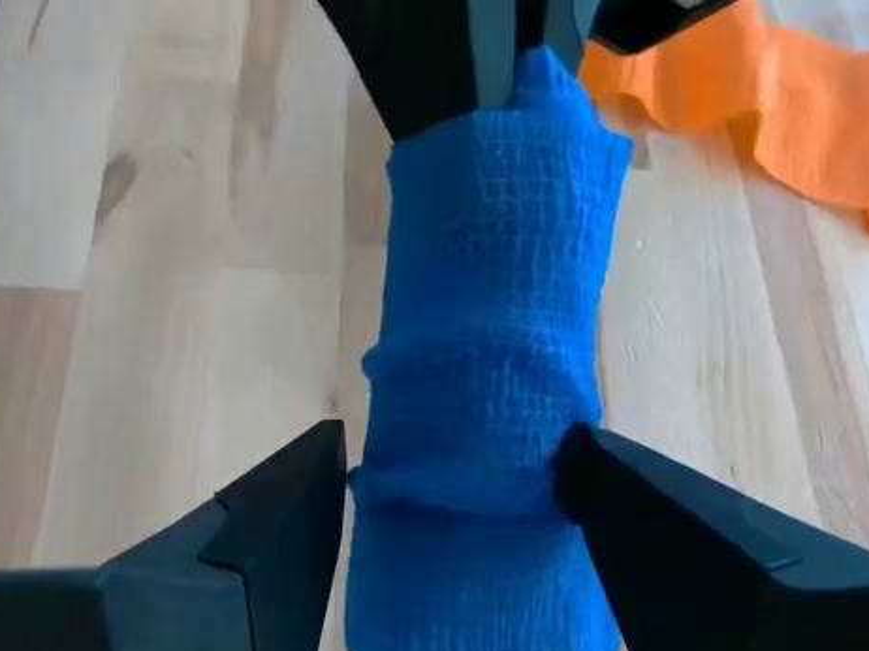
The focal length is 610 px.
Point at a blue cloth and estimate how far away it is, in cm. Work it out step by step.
Pixel: (476, 601)
Opposite edges: (364, 360), (593, 366)
Span in the image = sqrt((593 - 364)**2 + (366 - 360)**2) = 229 px
Real span ~ 3.7 cm
Distance = focal length * real span / span in the image = 610 * 3.7 / 229 = 9.9 cm
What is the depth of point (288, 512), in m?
0.07
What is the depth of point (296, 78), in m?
0.25
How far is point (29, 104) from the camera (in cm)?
22.2
